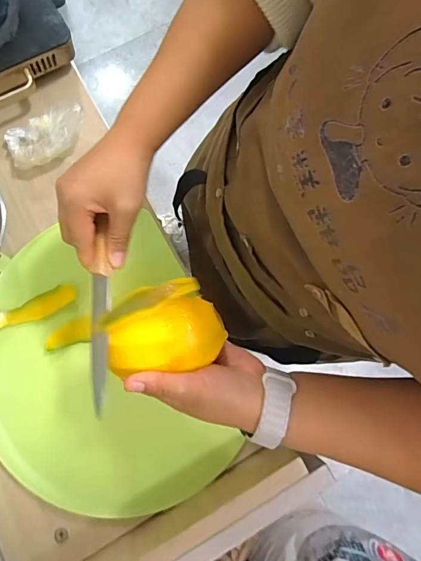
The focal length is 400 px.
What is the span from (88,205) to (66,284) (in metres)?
0.194

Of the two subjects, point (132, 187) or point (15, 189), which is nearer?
point (132, 187)

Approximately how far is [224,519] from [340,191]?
0.372m

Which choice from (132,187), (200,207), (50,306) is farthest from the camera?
(200,207)

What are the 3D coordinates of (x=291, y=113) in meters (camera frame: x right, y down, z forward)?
(0.044, -0.102, 0.227)

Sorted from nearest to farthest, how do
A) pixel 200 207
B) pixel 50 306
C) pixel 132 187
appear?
pixel 132 187 < pixel 50 306 < pixel 200 207

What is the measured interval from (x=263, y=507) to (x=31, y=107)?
1.843 ft

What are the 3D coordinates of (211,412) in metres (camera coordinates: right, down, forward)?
(-0.007, 0.099, 0.354)

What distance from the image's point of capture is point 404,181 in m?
0.175

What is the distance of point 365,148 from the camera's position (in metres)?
0.186

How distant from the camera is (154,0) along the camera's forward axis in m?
1.300

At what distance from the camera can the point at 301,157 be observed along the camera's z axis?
8.80 inches

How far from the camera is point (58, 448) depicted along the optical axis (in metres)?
0.477

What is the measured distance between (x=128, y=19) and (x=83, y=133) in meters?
1.226

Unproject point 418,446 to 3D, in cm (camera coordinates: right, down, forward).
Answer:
(14.0, 10.8, 34.0)

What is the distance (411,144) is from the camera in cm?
16.7

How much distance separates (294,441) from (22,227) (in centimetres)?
38.9

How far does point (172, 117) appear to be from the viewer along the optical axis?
0.325 meters

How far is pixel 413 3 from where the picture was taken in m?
0.152

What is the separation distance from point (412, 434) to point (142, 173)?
28.4 cm

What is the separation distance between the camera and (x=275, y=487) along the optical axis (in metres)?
0.464

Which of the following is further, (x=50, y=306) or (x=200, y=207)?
(x=200, y=207)
